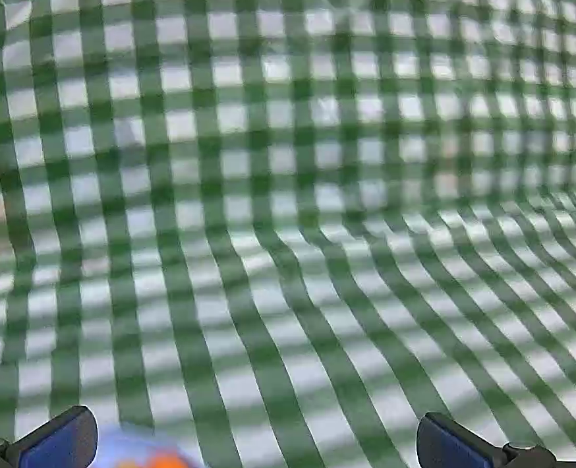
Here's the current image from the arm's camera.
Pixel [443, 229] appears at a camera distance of 24.7 inches.
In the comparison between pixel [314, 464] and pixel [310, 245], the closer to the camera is pixel [314, 464].
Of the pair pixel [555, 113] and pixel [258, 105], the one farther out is pixel [555, 113].
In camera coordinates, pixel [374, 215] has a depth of 26.2 inches.
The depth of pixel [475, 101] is 26.3 inches.
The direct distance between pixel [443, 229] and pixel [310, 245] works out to 7.1 inches.
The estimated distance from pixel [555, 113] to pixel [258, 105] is 19.8 inches.
